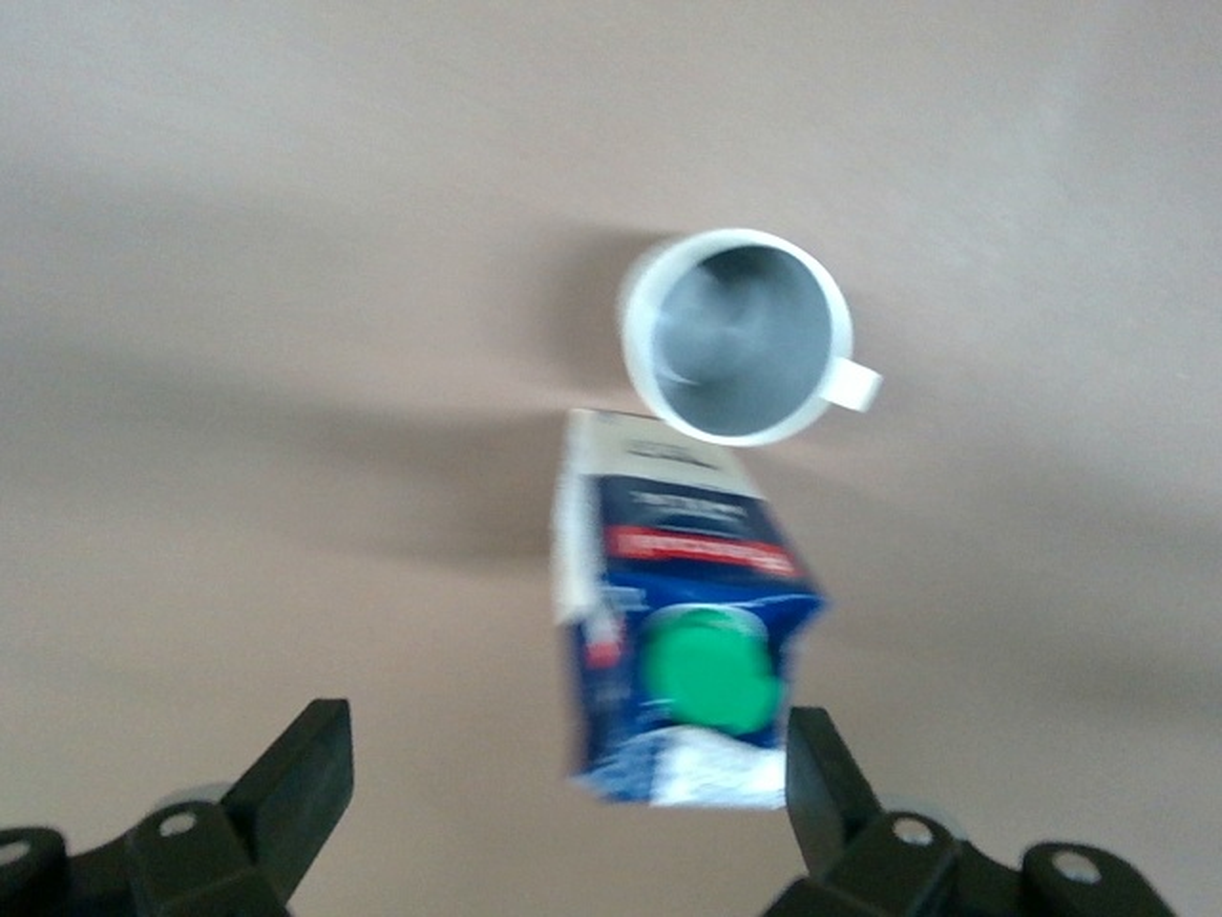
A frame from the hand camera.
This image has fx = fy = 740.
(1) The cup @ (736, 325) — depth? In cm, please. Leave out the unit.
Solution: 37.4
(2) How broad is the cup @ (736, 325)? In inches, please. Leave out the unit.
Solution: 3.4
